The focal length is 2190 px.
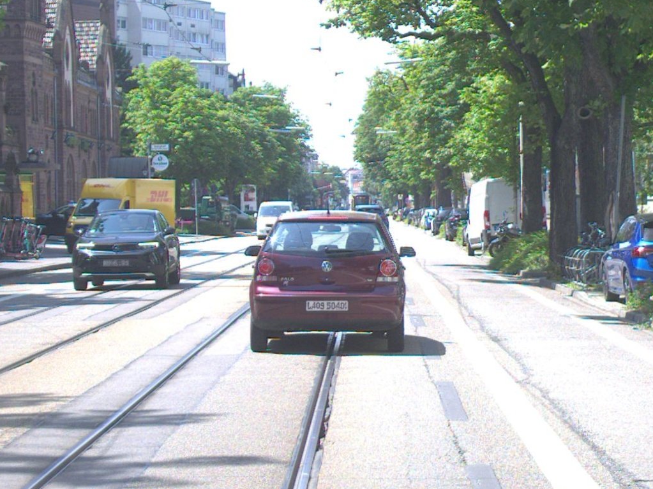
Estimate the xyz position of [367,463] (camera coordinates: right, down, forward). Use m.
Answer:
(0.24, 1.30, 13.05)

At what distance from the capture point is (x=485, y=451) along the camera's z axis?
44.5 ft

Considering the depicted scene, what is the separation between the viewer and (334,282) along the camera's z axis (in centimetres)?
2181

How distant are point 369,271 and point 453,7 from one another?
40.1 metres

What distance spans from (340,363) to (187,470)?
8032 mm

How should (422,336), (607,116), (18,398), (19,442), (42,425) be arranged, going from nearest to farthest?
1. (19,442)
2. (42,425)
3. (18,398)
4. (422,336)
5. (607,116)

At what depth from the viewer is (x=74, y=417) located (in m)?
15.8

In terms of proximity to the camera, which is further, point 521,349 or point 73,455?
point 521,349

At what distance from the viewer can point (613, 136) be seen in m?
44.5

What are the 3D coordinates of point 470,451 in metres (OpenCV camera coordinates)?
(0.90, 1.28, 13.63)

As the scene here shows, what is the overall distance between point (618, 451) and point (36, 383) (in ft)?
22.8

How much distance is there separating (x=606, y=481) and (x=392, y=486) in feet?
4.06

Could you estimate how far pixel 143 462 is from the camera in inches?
523

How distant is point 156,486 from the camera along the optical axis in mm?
12053

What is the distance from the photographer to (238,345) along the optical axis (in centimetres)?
2373

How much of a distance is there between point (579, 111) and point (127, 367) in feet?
103

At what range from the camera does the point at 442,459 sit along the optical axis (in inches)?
520

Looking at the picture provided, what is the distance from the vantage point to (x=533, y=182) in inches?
2749

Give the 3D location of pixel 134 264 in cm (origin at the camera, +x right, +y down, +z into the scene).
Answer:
(-366, 39, 4193)

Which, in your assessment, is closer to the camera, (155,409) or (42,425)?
(42,425)

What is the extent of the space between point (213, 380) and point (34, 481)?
6723mm

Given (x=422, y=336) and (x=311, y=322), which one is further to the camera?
(x=422, y=336)

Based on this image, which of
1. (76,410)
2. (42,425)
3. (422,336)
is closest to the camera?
(42,425)
